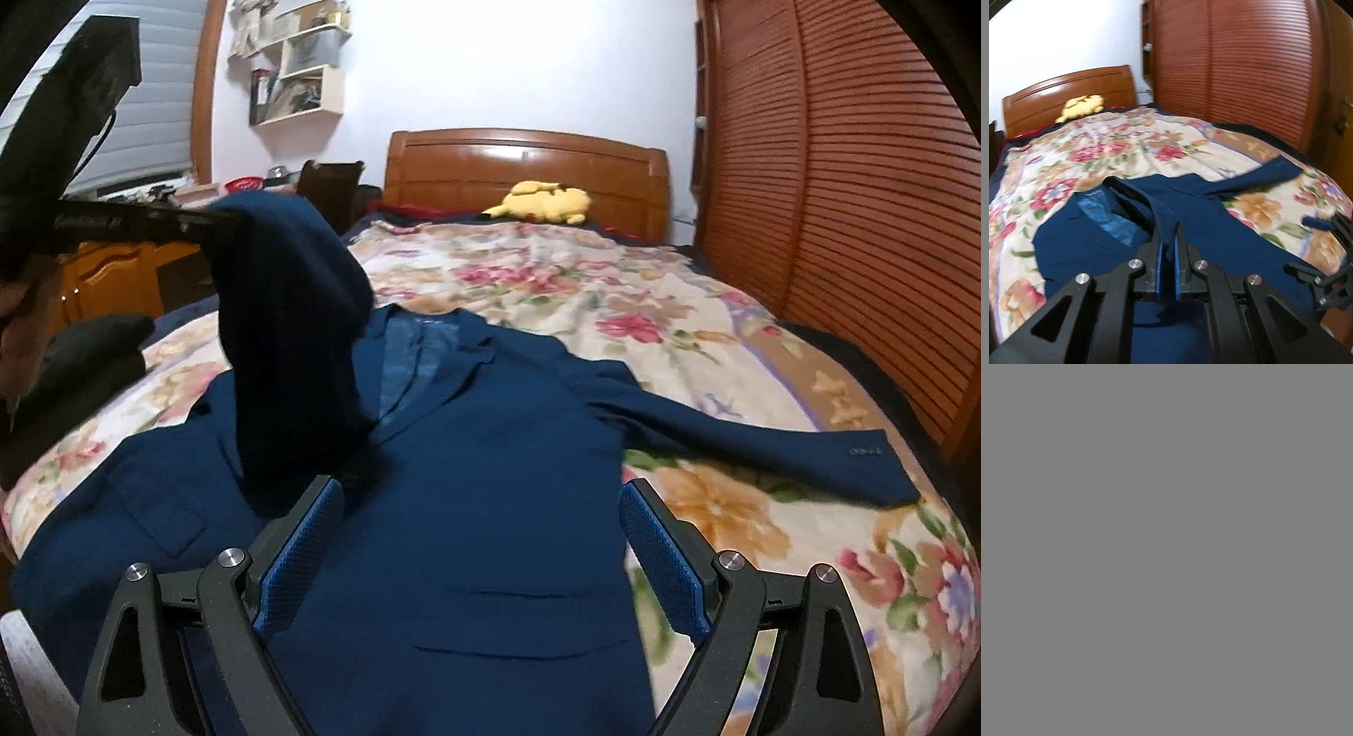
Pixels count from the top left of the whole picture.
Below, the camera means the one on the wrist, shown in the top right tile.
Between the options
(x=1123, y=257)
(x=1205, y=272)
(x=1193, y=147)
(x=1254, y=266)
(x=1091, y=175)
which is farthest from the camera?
(x=1193, y=147)

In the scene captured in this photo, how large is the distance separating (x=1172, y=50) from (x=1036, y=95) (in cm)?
135.8

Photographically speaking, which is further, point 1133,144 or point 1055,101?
point 1055,101

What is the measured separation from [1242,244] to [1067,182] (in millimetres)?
625

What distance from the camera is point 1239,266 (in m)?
0.286

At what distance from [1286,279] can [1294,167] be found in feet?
1.580

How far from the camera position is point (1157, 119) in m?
1.188

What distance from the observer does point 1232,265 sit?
29.3 centimetres

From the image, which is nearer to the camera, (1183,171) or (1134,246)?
(1134,246)

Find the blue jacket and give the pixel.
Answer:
(1201, 224)

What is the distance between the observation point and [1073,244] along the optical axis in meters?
0.345

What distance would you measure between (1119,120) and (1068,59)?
1013mm

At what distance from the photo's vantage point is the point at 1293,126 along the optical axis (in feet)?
2.202

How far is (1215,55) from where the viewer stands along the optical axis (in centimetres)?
85.9

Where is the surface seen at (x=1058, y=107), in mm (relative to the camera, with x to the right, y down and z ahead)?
(-1102, -736, 1306)

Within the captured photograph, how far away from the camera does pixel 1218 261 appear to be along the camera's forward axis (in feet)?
1.008

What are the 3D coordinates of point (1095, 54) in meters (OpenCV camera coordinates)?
(-0.809, -1.381, 1.347)

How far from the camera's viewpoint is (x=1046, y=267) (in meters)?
0.257
